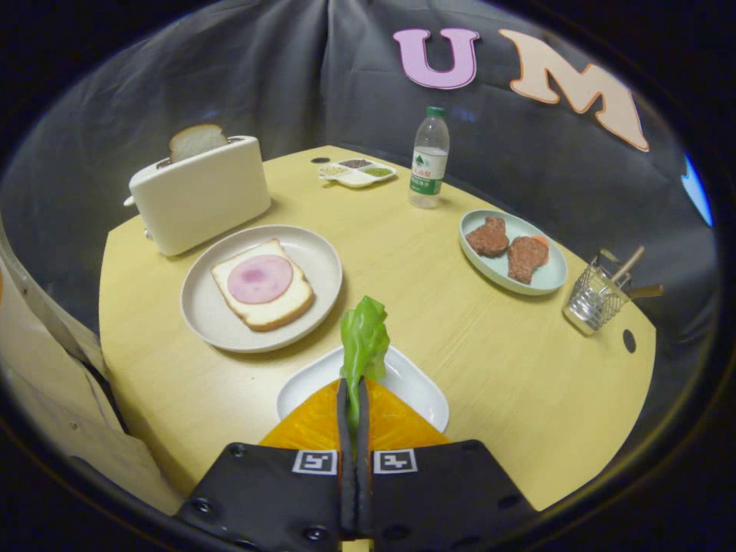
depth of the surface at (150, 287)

11.2 inches.

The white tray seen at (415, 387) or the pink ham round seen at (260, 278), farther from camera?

The pink ham round.

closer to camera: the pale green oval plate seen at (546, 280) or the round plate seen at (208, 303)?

The round plate.

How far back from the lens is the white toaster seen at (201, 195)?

11.5 inches.

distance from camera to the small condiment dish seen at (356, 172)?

21.0 inches.

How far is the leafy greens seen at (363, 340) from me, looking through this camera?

5.7 inches.

